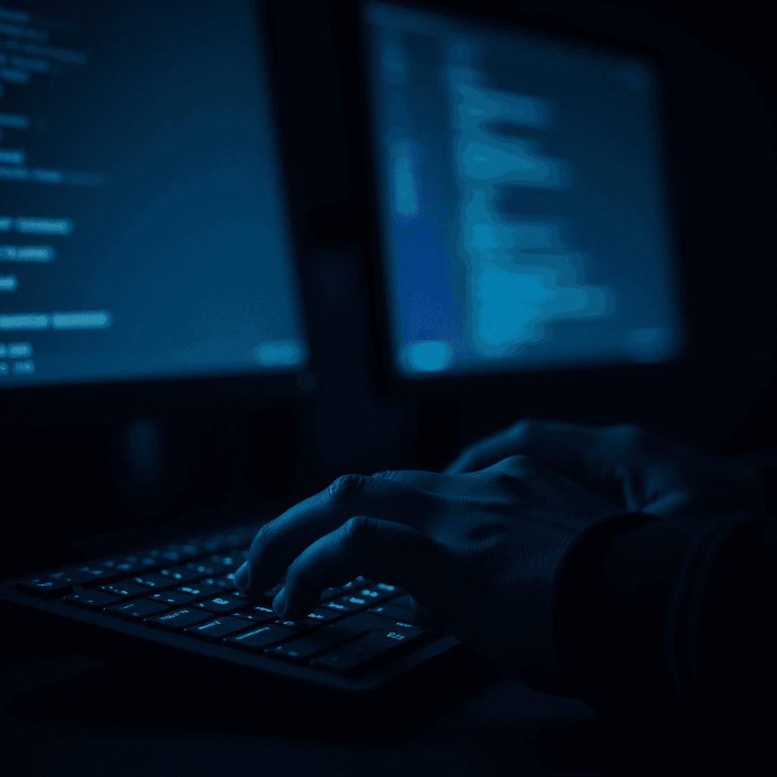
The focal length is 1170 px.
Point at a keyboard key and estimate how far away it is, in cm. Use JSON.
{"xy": [366, 651], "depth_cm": 36.2}
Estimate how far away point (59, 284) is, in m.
0.470
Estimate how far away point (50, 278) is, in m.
0.468
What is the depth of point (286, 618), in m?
0.381
